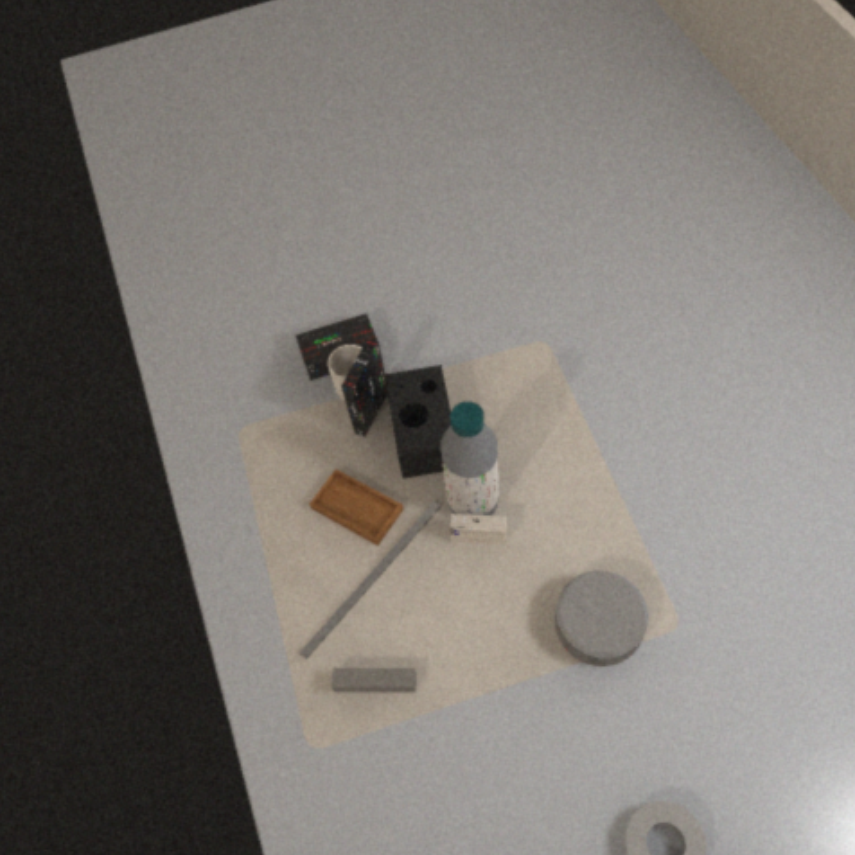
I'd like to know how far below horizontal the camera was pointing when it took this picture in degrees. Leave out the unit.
58
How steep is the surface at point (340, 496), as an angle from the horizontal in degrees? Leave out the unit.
0
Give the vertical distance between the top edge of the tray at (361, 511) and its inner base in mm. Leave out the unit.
8
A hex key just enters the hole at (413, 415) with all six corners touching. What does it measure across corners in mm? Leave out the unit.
31
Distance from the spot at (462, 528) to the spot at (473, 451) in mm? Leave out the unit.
106
